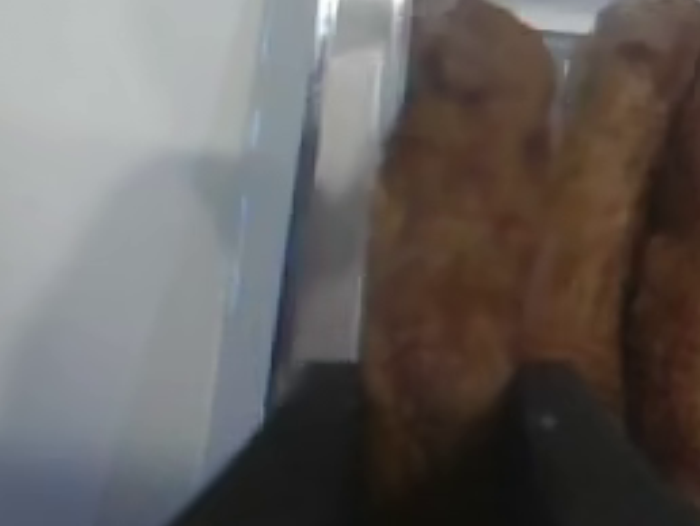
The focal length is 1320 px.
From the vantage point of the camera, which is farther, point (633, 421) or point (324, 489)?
point (633, 421)

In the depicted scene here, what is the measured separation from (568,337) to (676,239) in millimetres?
20

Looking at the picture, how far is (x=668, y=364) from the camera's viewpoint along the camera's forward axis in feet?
0.60

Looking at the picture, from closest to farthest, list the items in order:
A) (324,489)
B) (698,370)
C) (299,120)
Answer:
(324,489) < (698,370) < (299,120)

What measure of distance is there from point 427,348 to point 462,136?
2.1 cm

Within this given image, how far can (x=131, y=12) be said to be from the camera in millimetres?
229

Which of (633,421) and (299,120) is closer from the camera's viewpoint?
(633,421)

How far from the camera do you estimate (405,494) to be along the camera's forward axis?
0.367 feet

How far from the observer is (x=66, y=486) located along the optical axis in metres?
0.23

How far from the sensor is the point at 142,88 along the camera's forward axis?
23.0cm

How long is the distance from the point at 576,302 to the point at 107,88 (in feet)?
0.31

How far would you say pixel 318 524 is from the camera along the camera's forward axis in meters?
0.09

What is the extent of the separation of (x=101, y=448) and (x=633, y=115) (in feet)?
0.36

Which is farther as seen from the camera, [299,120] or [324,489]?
[299,120]

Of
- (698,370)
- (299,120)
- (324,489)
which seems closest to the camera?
(324,489)

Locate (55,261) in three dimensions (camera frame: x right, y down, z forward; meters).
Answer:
(-0.050, 0.000, 0.231)

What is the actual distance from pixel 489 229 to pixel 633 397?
0.08 meters

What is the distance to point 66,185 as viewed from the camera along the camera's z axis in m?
0.23

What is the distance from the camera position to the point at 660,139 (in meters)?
0.18

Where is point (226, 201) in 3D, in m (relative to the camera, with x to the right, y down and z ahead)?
(-0.022, -0.011, 0.233)

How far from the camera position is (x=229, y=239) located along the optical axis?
234 mm

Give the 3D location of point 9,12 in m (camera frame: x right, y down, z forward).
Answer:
(-0.057, -0.043, 0.227)
